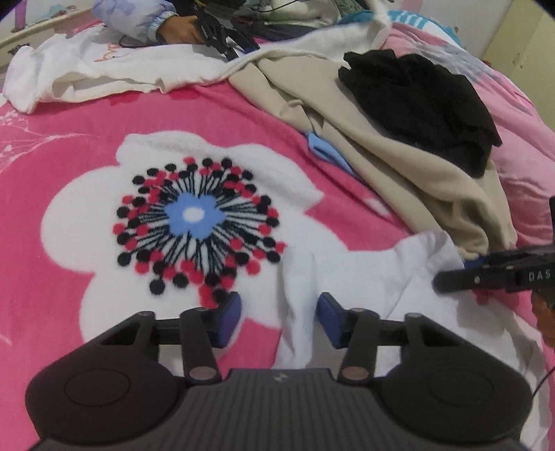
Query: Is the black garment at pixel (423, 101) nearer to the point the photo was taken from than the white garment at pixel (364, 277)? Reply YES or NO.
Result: NO
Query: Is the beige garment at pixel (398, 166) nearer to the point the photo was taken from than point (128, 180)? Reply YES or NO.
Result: NO
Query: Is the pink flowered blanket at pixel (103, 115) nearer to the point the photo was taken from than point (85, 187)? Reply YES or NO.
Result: NO
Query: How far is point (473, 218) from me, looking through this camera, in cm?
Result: About 19.4 cm
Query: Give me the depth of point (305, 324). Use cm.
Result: About 13.8 cm
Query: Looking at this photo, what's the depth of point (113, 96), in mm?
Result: About 227 mm
